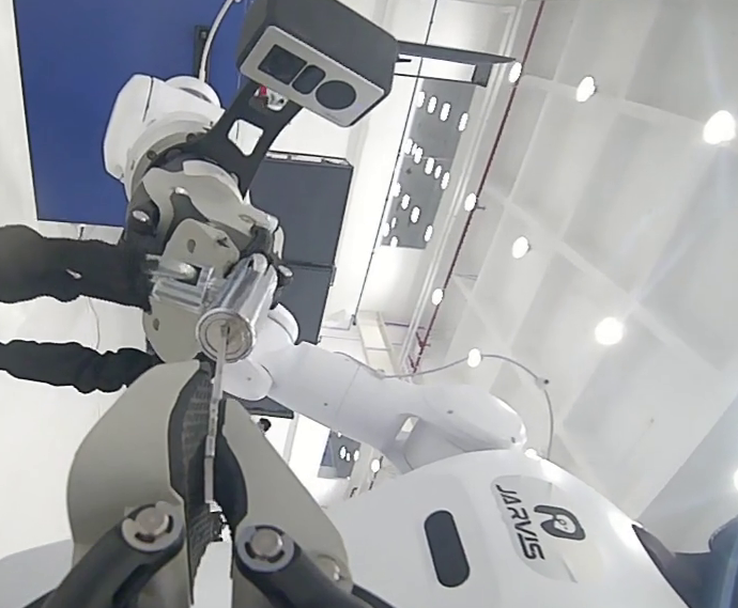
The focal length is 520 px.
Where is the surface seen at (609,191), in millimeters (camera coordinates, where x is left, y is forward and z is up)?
(-2121, 5631, 977)

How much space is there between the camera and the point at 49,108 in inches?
26.67

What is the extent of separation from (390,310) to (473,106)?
103.15 inches

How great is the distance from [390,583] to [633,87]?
6.076m

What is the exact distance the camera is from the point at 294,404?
0.637m

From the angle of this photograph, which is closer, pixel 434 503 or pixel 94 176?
pixel 434 503

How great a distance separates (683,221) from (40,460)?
16.480 ft

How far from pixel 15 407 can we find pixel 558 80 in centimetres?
641.5

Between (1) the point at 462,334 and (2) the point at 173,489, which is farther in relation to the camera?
(1) the point at 462,334

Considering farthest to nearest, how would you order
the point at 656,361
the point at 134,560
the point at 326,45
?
the point at 656,361
the point at 326,45
the point at 134,560

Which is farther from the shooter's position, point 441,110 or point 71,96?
point 441,110

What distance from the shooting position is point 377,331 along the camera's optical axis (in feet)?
24.801

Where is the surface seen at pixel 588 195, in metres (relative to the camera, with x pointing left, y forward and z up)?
(-2.029, 5.857, 0.994)

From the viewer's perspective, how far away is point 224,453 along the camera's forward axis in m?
0.104

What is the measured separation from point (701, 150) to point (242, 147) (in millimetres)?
5326

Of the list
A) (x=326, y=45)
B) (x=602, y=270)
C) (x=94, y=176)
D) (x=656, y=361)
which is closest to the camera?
(x=326, y=45)

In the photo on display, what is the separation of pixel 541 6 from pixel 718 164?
329.5cm

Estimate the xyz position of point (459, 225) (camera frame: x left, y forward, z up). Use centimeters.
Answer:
(-110.1, 743.0, 96.2)

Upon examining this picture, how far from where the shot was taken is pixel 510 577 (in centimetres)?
34.8

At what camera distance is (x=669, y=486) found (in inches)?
180.49

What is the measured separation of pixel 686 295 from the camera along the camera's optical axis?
4735 mm

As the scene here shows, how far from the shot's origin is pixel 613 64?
5.908 m

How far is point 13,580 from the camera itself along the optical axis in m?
0.401
